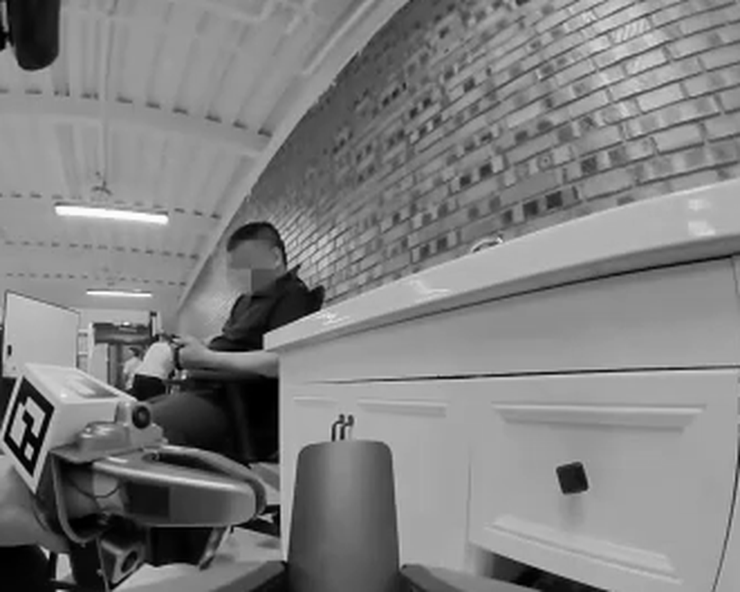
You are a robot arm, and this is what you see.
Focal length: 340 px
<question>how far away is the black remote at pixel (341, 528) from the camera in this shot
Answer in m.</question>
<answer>0.09 metres</answer>
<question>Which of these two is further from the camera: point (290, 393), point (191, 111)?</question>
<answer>Point (191, 111)</answer>
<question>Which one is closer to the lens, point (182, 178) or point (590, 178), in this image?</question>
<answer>Point (590, 178)</answer>
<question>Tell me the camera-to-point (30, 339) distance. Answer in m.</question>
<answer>3.02 metres</answer>
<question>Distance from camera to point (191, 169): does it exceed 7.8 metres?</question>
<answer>Nope</answer>
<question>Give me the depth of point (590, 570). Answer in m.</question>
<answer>0.24 metres</answer>
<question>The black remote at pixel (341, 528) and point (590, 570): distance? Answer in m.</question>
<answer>0.34 metres</answer>
